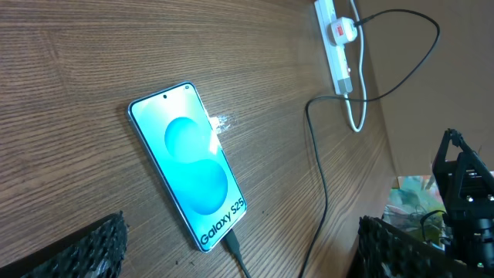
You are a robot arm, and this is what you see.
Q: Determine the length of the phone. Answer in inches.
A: 5.7 inches
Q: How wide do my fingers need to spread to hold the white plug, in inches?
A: 1.8 inches
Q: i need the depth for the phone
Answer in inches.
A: 8.4 inches
